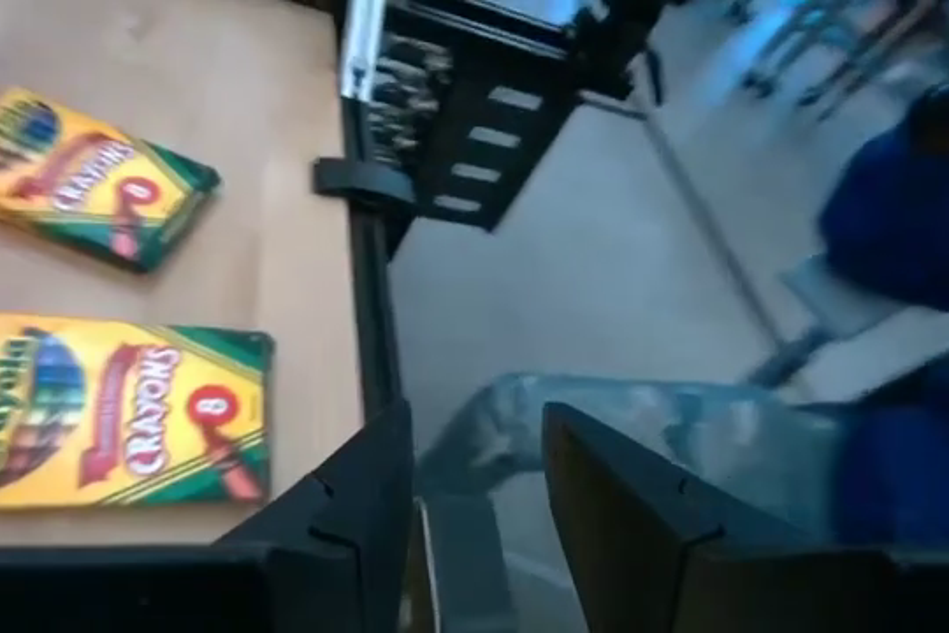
Q: Which way must you shift to be aligned with the yellow-and-green crayon box at column 28, row 160: left or right?
A: left
Q: How far in front of the end effector tip, along its axis, is the yellow-and-green crayon box at column 28, row 160 (centimetres)? Digits only.
A: 15.2
